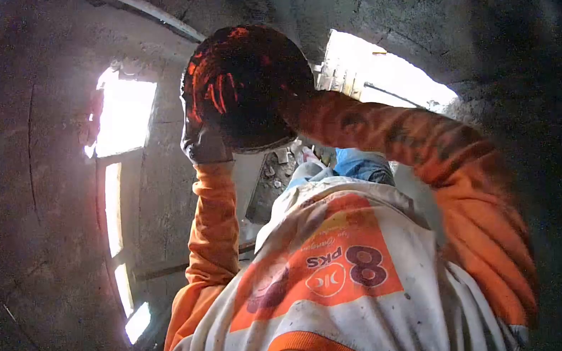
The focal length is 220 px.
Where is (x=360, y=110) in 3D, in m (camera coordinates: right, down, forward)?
(0.095, -0.080, 0.245)

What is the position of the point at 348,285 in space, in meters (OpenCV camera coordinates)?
(0.060, 0.095, 0.168)

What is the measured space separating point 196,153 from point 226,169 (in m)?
0.054

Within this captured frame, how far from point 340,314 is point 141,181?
70.0 cm

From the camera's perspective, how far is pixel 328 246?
0.768 ft

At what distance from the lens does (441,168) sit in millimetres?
188

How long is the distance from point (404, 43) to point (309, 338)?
955mm

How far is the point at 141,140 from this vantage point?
565 millimetres

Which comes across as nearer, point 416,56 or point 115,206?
point 115,206

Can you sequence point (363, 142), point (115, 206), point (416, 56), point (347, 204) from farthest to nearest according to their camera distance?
point (416, 56) → point (115, 206) → point (347, 204) → point (363, 142)

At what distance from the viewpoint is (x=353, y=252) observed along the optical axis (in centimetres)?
20.3

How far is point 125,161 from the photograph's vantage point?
1.660ft

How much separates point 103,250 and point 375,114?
746 mm

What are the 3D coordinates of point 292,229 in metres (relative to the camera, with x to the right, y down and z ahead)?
(0.017, 0.079, 0.314)

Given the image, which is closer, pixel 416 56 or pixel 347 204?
pixel 347 204

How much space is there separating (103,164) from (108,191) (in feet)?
0.299

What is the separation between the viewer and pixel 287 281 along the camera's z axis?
0.661ft

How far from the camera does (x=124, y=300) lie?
0.597m

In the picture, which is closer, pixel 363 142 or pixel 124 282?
pixel 363 142

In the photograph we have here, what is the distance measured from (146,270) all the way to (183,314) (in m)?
0.699

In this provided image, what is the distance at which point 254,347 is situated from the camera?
5.54 inches

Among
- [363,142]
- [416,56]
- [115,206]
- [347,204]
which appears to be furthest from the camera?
[416,56]

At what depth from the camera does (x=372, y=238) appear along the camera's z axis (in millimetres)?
218
